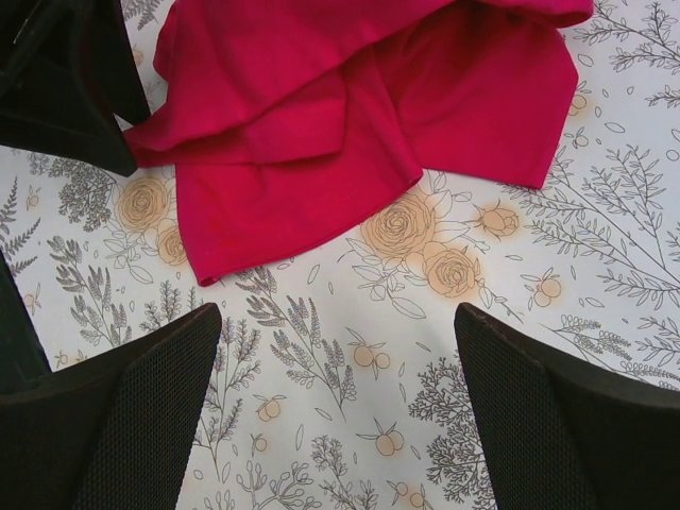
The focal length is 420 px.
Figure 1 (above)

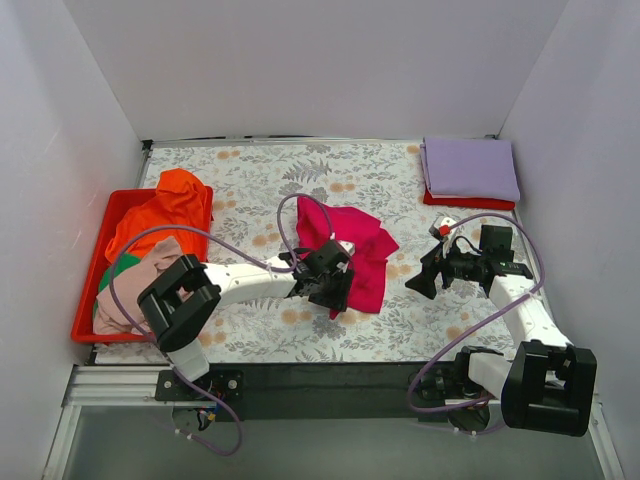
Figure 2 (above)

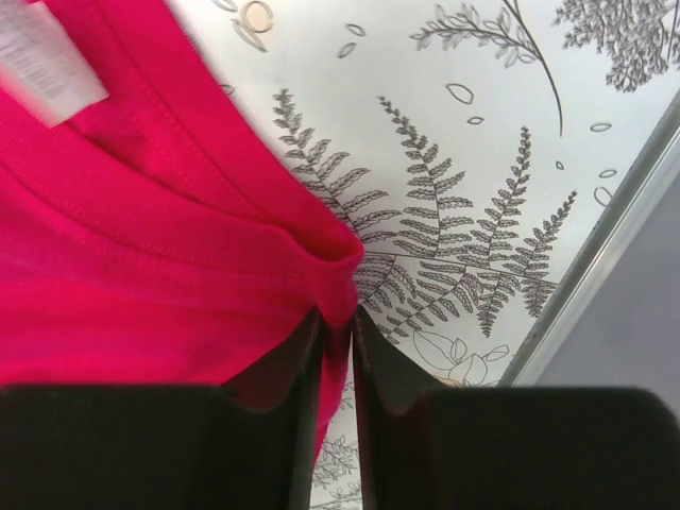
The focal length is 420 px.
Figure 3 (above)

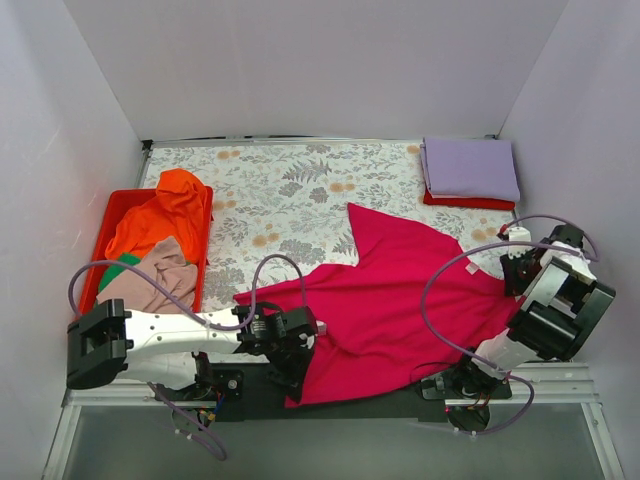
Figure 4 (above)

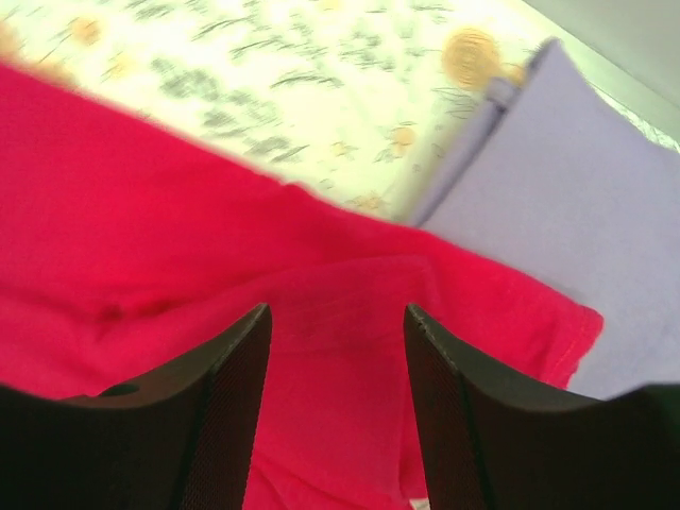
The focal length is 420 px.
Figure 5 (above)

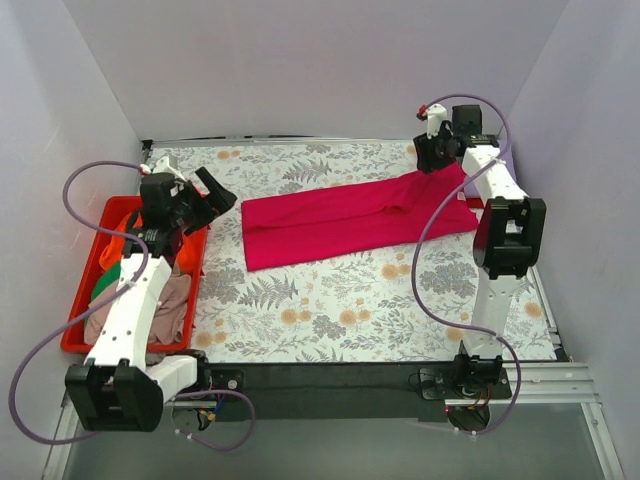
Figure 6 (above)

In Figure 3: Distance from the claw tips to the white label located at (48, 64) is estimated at 0.108 meters.
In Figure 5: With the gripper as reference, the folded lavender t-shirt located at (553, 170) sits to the right.
